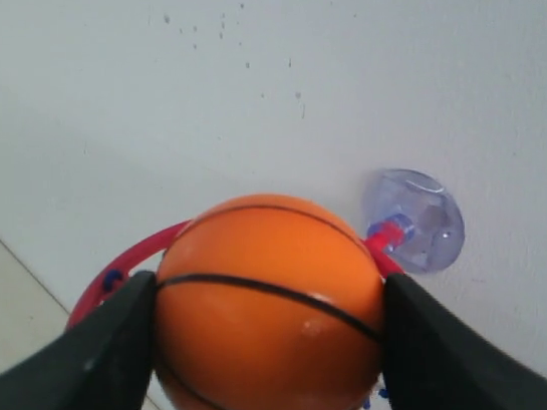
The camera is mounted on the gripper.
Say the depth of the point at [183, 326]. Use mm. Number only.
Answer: 100
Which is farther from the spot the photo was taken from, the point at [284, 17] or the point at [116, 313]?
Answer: point at [284, 17]
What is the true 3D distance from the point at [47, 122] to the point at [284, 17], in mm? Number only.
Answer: 262
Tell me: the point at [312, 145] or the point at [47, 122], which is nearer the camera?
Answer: point at [312, 145]
